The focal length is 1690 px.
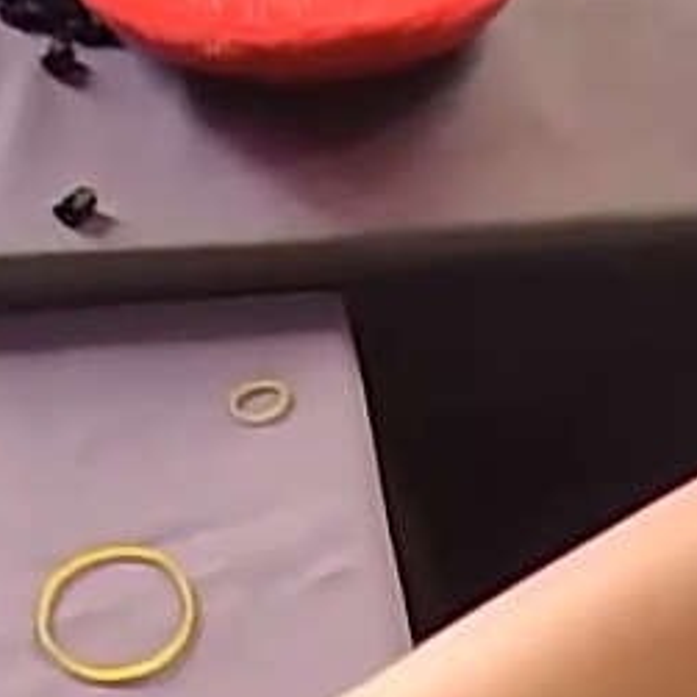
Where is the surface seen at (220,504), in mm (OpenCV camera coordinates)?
(-39, 48, 524)

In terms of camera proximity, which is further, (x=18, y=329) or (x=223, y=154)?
(x=223, y=154)

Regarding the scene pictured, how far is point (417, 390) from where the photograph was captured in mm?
622

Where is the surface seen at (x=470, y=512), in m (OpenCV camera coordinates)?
(0.047, 0.063, 0.644)

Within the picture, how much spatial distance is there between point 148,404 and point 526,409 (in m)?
0.151

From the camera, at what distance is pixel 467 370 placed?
621 mm

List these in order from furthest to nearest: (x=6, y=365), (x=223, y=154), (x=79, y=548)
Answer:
(x=223, y=154) → (x=6, y=365) → (x=79, y=548)

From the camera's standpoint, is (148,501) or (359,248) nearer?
(148,501)

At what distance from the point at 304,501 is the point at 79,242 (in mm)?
135

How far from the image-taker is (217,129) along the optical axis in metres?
0.653

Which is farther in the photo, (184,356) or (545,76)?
(545,76)

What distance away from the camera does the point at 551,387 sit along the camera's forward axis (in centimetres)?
62.9

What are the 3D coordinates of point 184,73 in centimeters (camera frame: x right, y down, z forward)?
(-6.3, -10.6, 66.9)

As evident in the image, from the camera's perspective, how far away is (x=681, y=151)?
0.659m

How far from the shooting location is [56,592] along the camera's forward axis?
0.496 metres

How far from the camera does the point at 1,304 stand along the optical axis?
1.933ft

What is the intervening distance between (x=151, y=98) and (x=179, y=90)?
1.1 cm

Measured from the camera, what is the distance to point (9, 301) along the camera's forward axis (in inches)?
23.16

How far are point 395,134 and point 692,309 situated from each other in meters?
0.133

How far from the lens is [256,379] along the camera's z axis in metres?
0.562

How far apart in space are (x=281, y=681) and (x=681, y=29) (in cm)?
37.6

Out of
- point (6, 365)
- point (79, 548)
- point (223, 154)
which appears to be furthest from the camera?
point (223, 154)

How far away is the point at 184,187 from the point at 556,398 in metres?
0.157
